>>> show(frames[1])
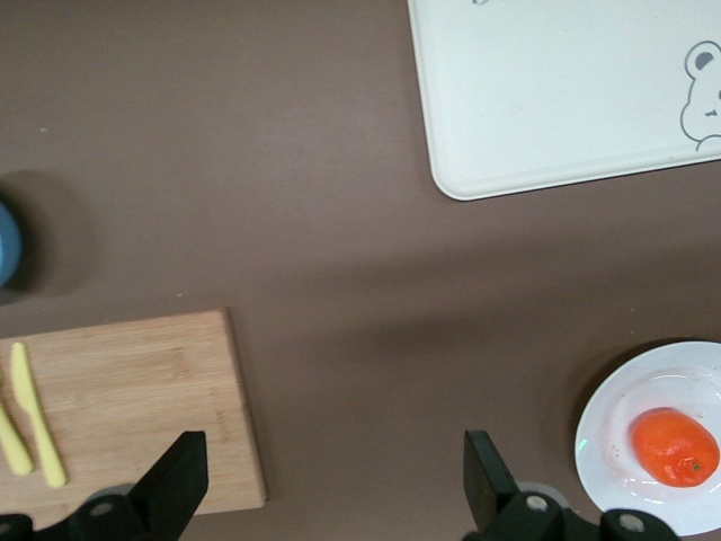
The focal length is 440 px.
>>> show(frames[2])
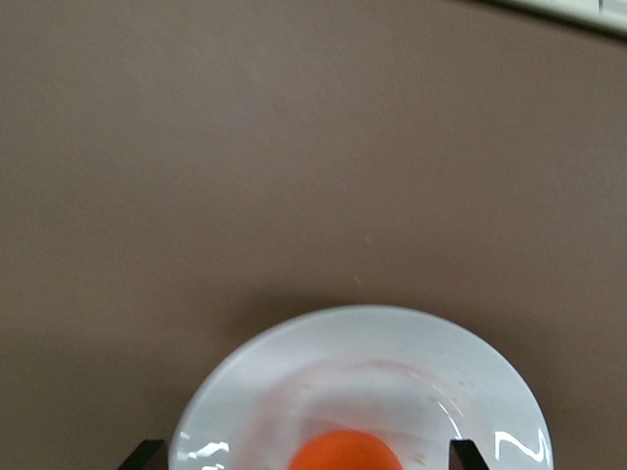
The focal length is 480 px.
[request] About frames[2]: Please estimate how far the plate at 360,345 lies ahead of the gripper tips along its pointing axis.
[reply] 11.3 cm.
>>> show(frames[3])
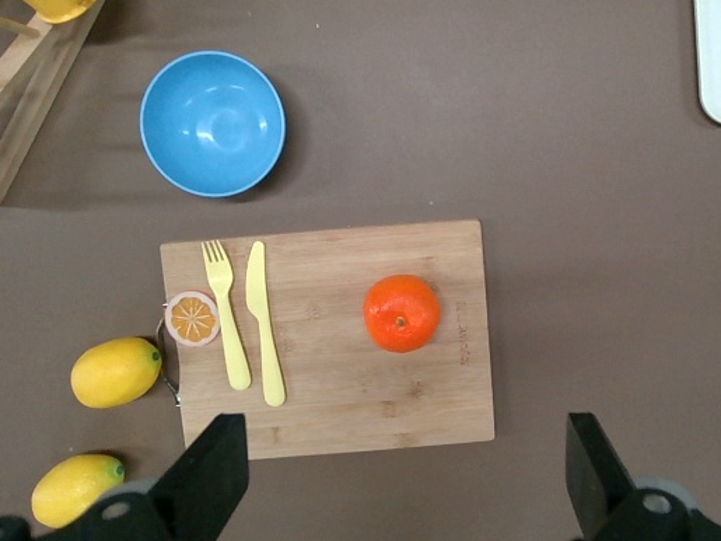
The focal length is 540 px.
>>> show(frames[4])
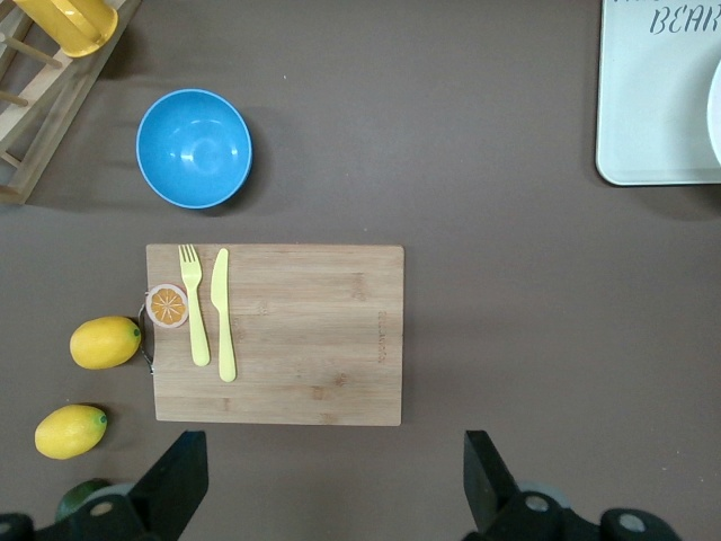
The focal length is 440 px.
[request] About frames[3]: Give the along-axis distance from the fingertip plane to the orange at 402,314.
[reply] 33.7 cm.
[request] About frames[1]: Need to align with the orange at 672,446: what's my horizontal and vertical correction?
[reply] Right: 31.7 cm / down: 13.0 cm.
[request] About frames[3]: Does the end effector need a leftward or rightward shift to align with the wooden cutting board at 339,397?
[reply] Left.
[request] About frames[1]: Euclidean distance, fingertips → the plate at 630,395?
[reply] 43.4 cm.
